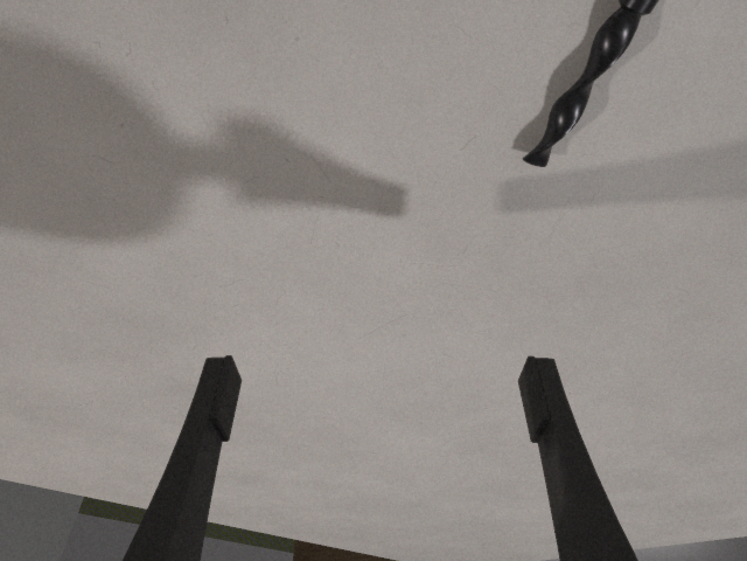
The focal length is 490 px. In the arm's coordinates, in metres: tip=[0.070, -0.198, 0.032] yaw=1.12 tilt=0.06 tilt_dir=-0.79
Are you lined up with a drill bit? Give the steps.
Drill bit: at (597, 63)
Going straight down, the gripper lands at: (382, 219)
Offset right in the image ≈ 0.048 m
Offset up in the image ≈ 0.053 m
Image right, in the arm's axes = (cos(yaw), sin(yaw)) = (cos(1.12), sin(1.12)) = (0.436, 0.900)
Image up, in the arm's axes = (-sin(yaw), cos(yaw)) = (-0.900, 0.436)
Move = offset right × image right + offset up × image up = 0.048 × (0.436, 0.900) + 0.053 × (-0.900, 0.436) = (-0.027, 0.066) m
Goal = tip + move = (0.070, -0.198) + (-0.027, 0.066) = (0.043, -0.132) m
Length of the move = √((-0.027)² + 0.066²) = 0.071 m
Lined up (within 0.02 m)? 0.071 ≥ 0.02, so no
